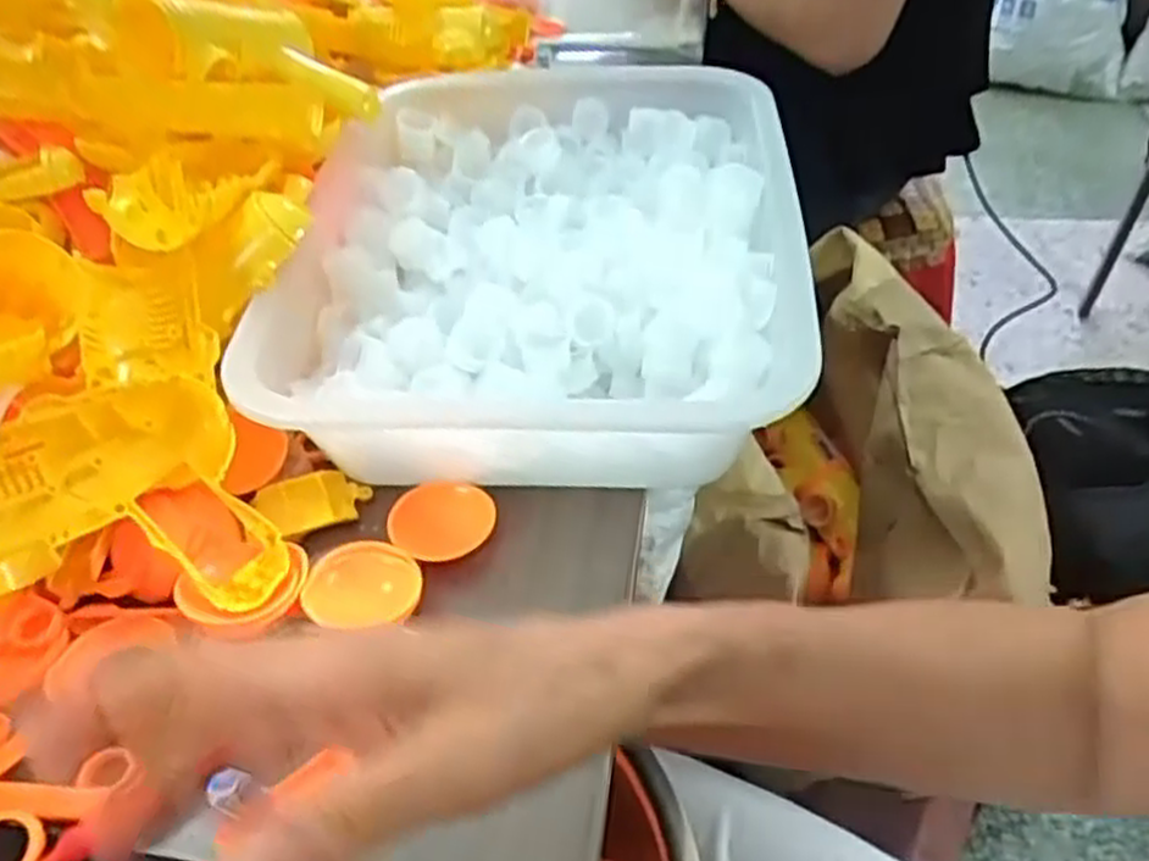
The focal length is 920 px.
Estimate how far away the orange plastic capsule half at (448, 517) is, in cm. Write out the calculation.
Endpoints: (386, 522), (496, 522)
Real size ≈ 5.8 cm
Size in pixels = 496 - 386 = 110 px
Distance = focal length · real size / size in pixels = 920 · 5.8 / 110 = 48.5 cm
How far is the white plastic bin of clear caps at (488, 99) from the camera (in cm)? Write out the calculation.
Endpoints: (223, 355), (822, 352)
Real size ≈ 37.5 cm
Size in pixels = √((822 - 223)² + (355 - 352)²) = 599 px
Distance = focal length · real size / size in pixels = 920 · 37.5 / 599 = 57.6 cm
